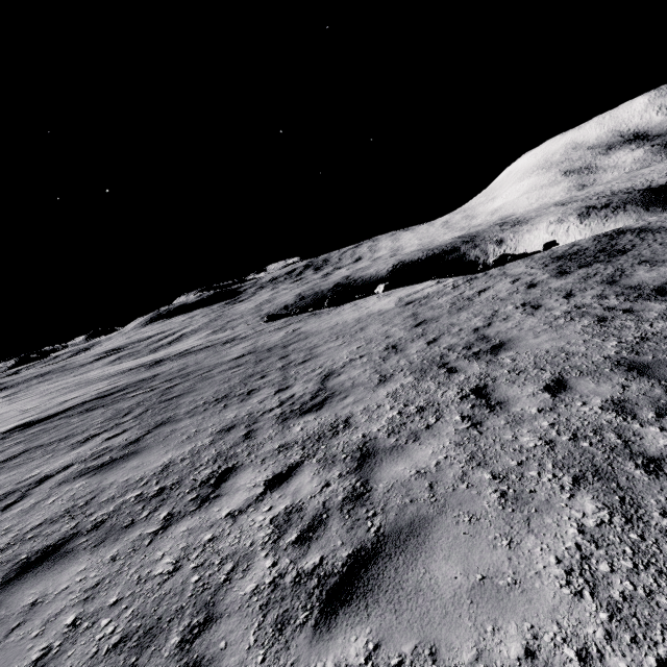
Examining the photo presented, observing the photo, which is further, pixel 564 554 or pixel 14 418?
pixel 14 418

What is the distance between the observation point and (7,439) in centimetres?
1080

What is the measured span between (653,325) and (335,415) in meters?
6.03

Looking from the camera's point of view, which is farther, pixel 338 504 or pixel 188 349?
pixel 188 349

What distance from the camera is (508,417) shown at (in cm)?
441

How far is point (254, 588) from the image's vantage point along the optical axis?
111 inches

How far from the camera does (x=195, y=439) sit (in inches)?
258

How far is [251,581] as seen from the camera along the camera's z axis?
2908 millimetres

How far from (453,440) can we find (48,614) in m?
4.52

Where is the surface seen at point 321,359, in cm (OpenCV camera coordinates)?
(-38, 80, 1048)

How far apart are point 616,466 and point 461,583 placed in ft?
6.41

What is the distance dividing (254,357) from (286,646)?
1174 cm

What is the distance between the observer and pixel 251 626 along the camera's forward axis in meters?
2.51

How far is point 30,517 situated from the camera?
16.6ft

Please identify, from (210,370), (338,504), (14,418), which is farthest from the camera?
(14,418)

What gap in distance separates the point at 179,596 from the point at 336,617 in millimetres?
1502

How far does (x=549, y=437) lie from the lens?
3.79 m

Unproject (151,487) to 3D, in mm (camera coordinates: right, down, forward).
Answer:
(-2778, 2348, 5094)

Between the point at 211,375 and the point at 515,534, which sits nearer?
the point at 515,534

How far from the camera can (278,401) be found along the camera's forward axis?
7629 millimetres

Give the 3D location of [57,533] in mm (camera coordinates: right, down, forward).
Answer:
(-3681, 2665, 4453)

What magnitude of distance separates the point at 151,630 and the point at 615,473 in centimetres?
421

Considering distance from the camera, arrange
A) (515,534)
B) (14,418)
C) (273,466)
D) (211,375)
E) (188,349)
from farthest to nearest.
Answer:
1. (188,349)
2. (14,418)
3. (211,375)
4. (273,466)
5. (515,534)
